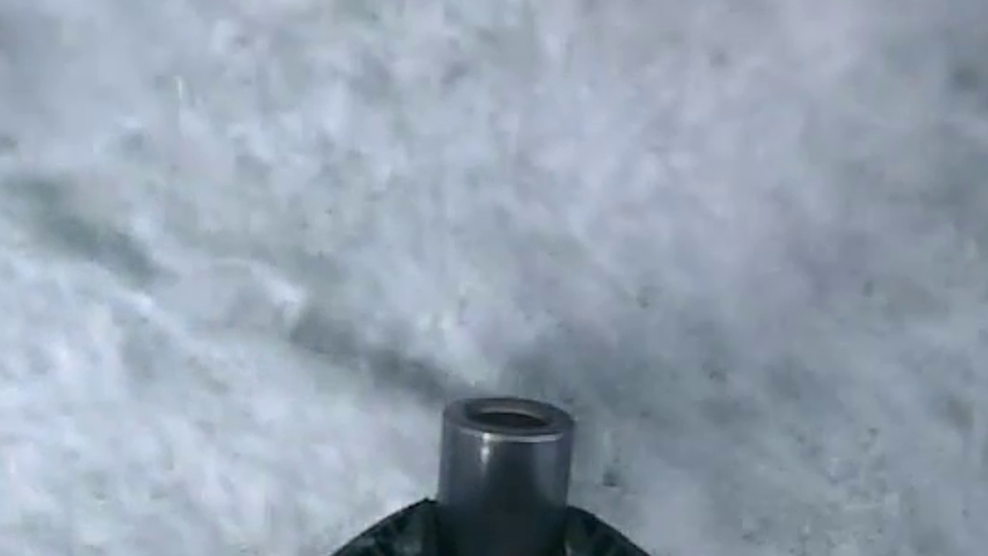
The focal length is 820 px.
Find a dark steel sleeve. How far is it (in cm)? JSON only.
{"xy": [506, 448], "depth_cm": 10.9}
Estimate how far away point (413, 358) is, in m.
0.126
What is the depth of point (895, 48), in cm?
11.4
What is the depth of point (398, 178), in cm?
11.8
